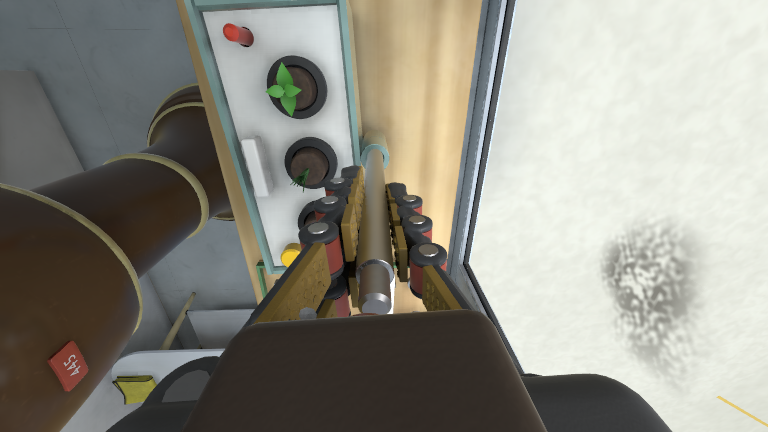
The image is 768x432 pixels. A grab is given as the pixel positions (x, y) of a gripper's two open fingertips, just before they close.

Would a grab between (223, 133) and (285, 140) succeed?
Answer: Yes

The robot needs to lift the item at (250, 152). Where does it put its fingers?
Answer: [[243, 165], [278, 163]]

